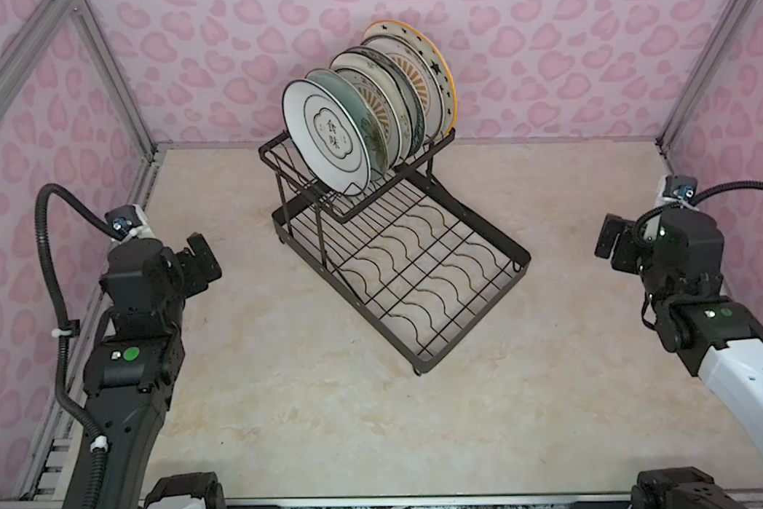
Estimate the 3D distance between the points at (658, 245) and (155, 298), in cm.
56.6
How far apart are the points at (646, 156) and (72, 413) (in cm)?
116.6
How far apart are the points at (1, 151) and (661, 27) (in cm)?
116.4
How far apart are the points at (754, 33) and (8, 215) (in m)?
1.306
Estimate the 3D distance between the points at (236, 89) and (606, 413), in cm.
91.7
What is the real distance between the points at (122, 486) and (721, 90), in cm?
119.2
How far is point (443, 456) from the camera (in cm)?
81.8
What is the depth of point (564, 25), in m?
1.048
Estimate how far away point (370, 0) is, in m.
1.002
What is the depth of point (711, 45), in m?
1.060
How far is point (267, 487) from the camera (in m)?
0.797
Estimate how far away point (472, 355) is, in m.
0.917
